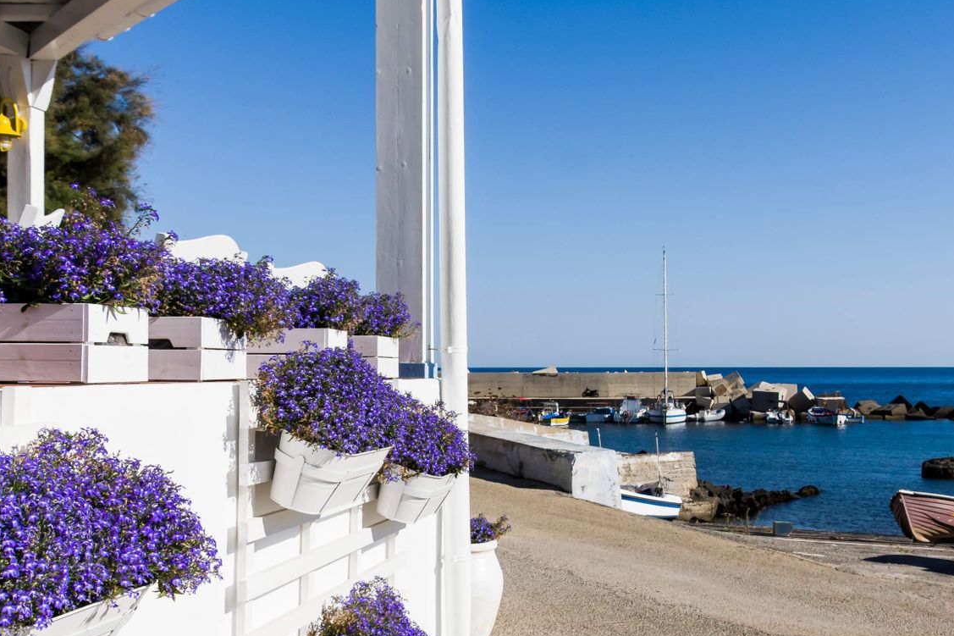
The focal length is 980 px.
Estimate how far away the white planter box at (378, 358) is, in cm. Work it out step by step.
Opposite edges: (350, 345), (399, 345)
Physical span ≈ 22.1 cm
Span in pixels = 399 − 350 = 49 px
Depth = focal length × physical span ÷ span in pixels = 980 × 22.1 ÷ 49 = 442.0 cm
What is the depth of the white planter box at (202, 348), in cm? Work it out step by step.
Opposite edges: (148, 351), (245, 351)
Physical span ≈ 31.4 cm
Span in pixels = 245 − 148 = 97 px
Depth = focal length × physical span ÷ span in pixels = 980 × 31.4 ÷ 97 = 317.2 cm
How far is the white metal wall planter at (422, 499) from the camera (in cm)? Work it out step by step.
Opposite edges: (378, 496), (456, 480)
Physical span ≈ 35.8 cm
Span in pixels = √((456 − 378)² + (496 − 480)²) = 80 px
Depth = focal length × physical span ÷ span in pixels = 980 × 35.8 ÷ 80 = 438.6 cm
